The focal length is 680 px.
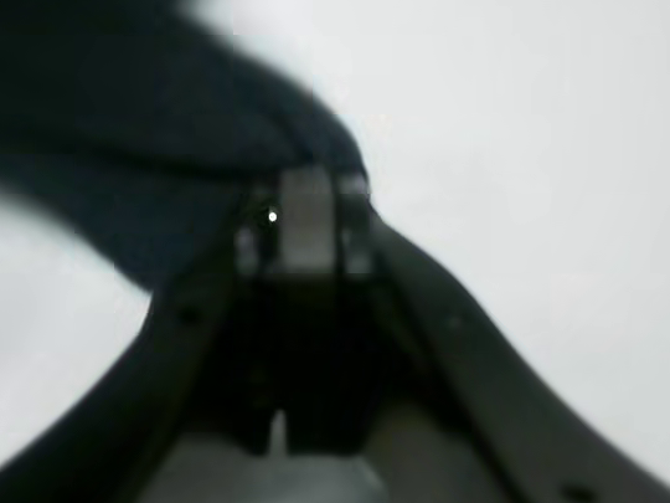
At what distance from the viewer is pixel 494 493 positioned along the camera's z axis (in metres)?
0.061

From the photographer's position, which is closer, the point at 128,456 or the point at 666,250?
the point at 128,456

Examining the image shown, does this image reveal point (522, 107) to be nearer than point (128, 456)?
No

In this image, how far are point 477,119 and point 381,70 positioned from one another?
0.144 feet

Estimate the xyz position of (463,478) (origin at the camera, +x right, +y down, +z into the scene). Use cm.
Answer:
(1.3, 2.3, 6.8)

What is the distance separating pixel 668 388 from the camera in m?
0.310

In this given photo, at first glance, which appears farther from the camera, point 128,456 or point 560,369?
point 560,369

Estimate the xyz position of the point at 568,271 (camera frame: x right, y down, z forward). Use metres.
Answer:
(0.098, 0.008, 0.290)

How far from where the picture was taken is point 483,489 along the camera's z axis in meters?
0.064

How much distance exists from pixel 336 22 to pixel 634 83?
12.8 cm

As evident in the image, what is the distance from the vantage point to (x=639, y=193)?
29.3 cm

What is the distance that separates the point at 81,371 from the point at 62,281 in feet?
0.114

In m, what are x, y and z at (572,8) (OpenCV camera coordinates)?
(0.094, -0.097, 0.272)

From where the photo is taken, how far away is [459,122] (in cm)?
26.9

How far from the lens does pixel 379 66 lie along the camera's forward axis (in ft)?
0.847

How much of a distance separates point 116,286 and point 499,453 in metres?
0.193

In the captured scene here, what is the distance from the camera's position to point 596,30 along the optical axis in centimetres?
27.6

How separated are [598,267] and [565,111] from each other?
0.224ft

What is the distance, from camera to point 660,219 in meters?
0.297

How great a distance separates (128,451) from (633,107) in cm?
27.6

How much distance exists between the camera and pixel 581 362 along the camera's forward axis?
297mm
